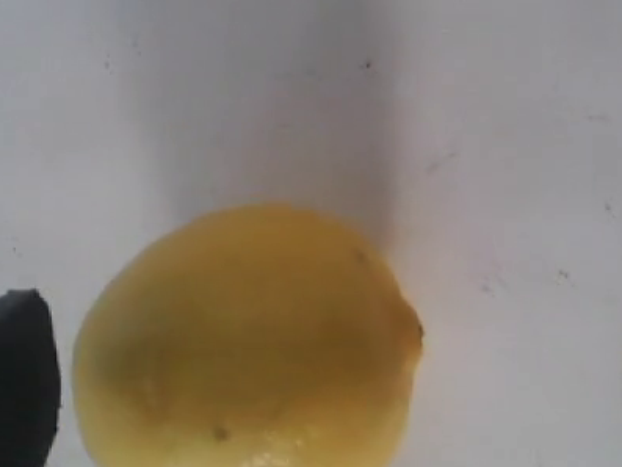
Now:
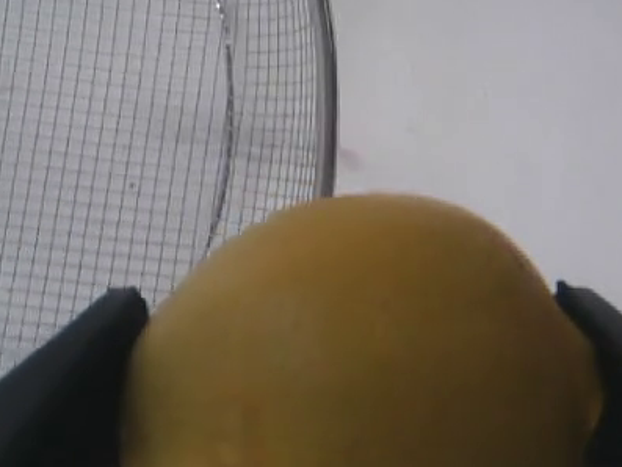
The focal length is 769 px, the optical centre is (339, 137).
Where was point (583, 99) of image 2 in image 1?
out of view
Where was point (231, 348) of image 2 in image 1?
moved
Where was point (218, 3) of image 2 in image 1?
out of view
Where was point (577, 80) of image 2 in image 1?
out of view
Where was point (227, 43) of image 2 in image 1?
out of view
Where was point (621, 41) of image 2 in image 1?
out of view
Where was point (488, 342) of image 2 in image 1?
moved
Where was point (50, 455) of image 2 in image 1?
on the gripper
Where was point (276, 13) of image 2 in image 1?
out of view
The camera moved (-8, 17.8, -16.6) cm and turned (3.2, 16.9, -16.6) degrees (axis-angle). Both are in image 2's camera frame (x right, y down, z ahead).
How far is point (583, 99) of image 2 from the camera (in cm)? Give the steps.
Same point in image 1: out of view, so can't triangulate
Depth by eye ≈ 32.0 cm
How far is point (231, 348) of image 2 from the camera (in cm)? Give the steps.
Same point in image 1: it moved, so can't triangulate
Depth by eye ≈ 8.9 cm
